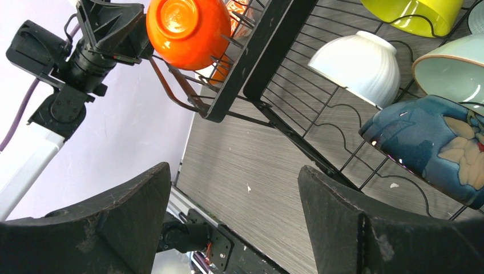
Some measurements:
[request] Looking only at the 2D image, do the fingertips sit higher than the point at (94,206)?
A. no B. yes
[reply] B. yes
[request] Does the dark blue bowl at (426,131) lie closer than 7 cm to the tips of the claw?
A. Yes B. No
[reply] B. No
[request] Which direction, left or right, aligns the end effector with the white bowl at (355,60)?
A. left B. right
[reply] B. right
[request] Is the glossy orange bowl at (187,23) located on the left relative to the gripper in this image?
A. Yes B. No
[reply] A. Yes
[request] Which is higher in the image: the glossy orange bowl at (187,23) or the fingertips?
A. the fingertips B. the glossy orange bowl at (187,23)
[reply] B. the glossy orange bowl at (187,23)
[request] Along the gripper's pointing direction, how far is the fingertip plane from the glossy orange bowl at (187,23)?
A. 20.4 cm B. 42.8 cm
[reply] A. 20.4 cm
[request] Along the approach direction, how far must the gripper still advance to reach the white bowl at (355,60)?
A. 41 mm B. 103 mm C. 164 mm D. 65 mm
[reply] C. 164 mm
